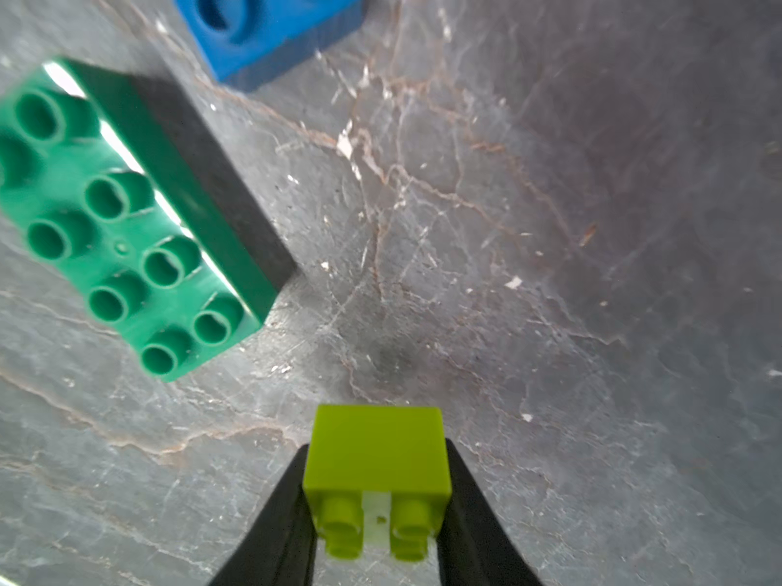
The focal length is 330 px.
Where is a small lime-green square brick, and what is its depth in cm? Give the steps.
Pixel: (375, 483)
Endpoints: (303, 481), (450, 485)
Apparent size = √((450 - 303)² + (485 - 481)²) = 147 px
Real size ≈ 3.4 cm
Depth = focal length · real size / apparent size = 330 · 3.4 / 147 = 7.6 cm
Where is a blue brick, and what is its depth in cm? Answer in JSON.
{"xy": [254, 37], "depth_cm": 6.1}
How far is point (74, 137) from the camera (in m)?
0.06
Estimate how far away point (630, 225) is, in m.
0.10
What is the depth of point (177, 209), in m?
0.07
